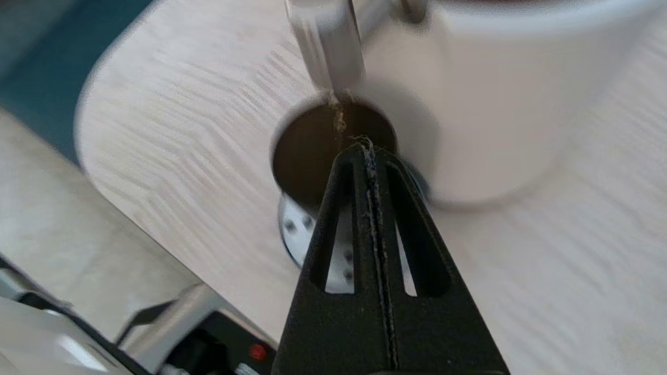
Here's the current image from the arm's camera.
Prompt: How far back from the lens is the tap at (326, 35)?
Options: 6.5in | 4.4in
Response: 6.5in

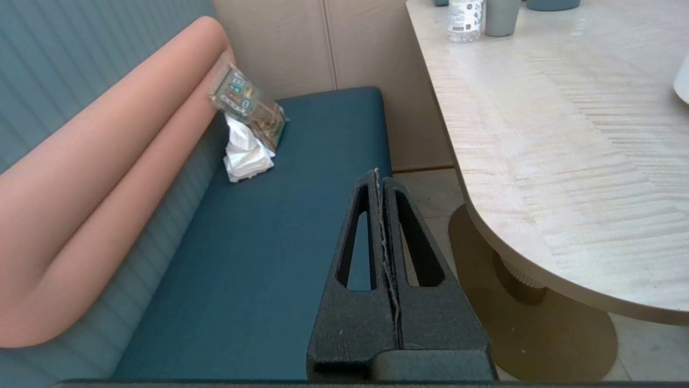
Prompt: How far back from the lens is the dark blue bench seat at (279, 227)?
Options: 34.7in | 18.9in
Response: 34.7in

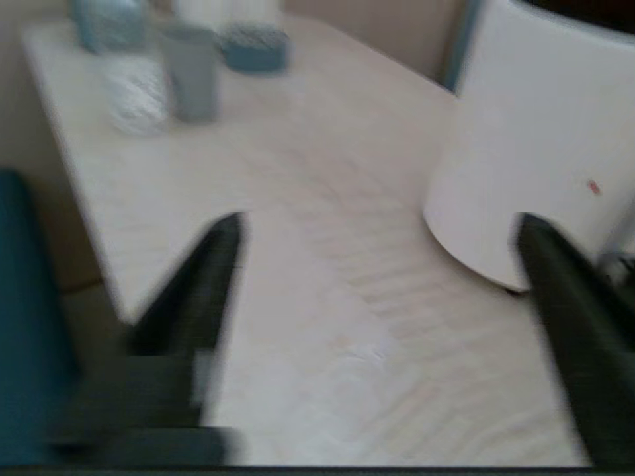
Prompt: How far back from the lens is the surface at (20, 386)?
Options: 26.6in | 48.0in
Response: 26.6in

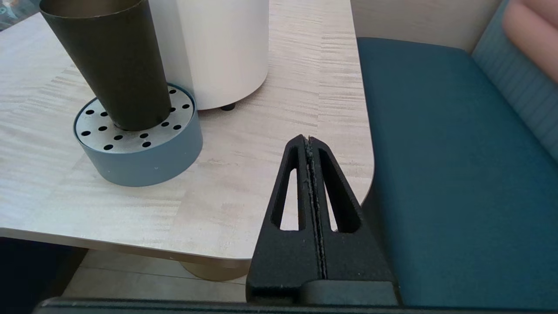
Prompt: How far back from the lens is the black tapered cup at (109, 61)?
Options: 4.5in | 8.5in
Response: 8.5in

